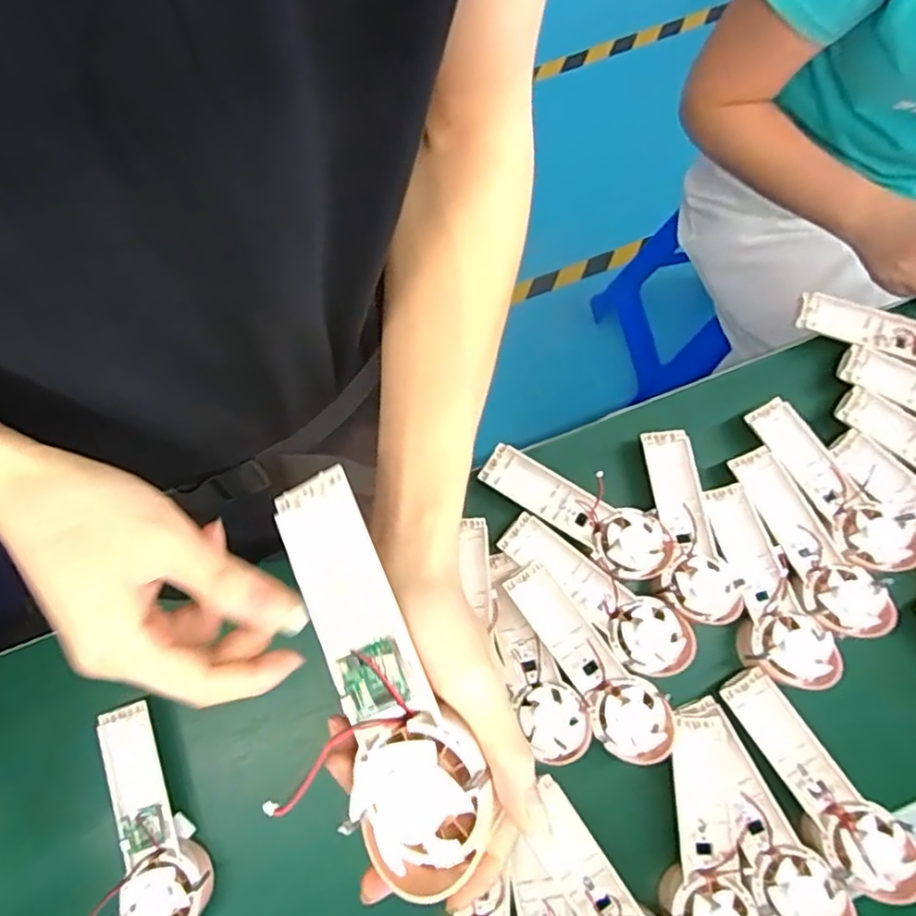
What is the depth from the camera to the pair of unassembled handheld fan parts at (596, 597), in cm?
55.4
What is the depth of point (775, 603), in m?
0.529
